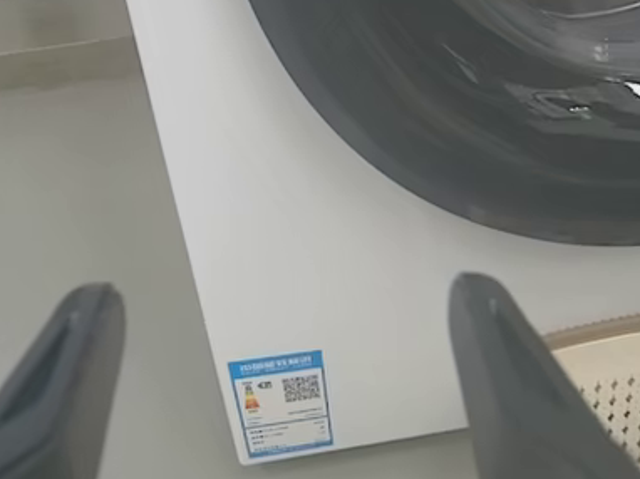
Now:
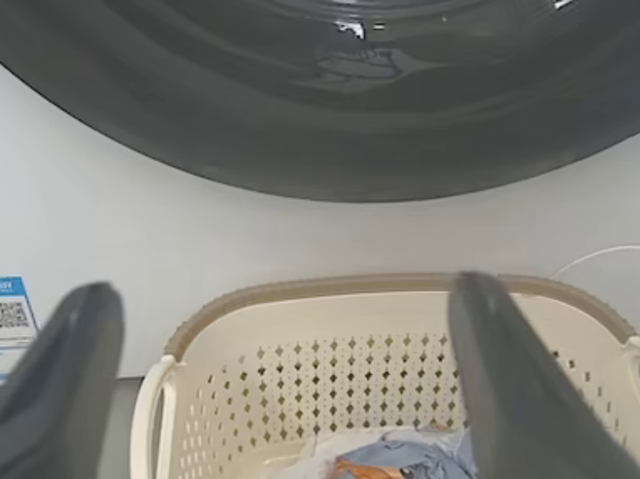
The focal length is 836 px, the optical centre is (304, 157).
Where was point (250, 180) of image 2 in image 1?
[558, 232]
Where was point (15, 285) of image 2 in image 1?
[315, 358]
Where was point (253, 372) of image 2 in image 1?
hidden
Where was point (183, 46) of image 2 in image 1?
[507, 115]
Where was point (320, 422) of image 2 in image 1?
hidden
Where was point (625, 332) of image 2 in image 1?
out of view
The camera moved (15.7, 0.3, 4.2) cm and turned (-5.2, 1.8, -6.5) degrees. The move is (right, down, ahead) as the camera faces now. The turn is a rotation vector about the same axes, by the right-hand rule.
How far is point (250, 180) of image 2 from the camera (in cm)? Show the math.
Match in image 1: (558, 232)
Lens distortion: small
Without the rotation = (558, 232) rotated by (5.2, -1.8, 6.5) degrees = (523, 182)
Shift in x = 523 − 250 = 273 px
Pixels from centre = 523 − 304 = 219 px
Depth = (focal length × move right − pixels from centre × move ahead) / shift = (836 × 15.7 − 219 × 4.2) / 273 = (13125.2 − 919.8) / 273 = 12205.4 / 273 = 44.7 cm
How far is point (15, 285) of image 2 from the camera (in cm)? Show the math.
Match in image 1: (315, 358)
Lens distortion: small
Without the rotation = (315, 358) rotated by (5.2, -1.8, 6.5) degrees = (271, 278)
Shift in x = 271 − 15 = 256 px
Pixels from centre = 271 − 304 = -33 px
Depth = (focal length × move right − pixels from centre × move ahead) / shift = (836 × 15.7 − (-33) × 4.2) / 256 = (13125.2 − (-138.6)) / 256 = 13263.8 / 256 = 51.8 cm
